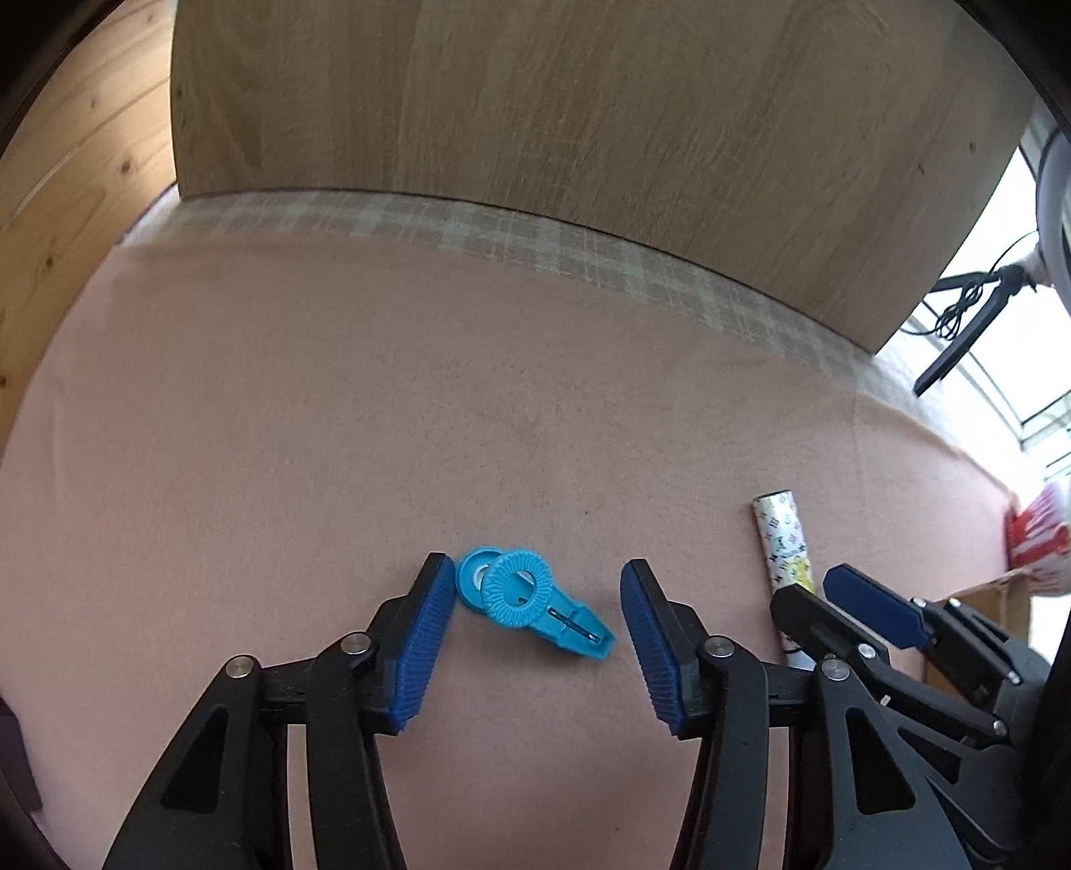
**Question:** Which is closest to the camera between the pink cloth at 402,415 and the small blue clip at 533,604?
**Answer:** the small blue clip

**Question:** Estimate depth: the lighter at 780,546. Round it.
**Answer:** 14 cm

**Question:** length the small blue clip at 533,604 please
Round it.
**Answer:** 5 cm

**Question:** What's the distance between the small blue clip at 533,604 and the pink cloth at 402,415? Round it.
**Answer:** 8 cm

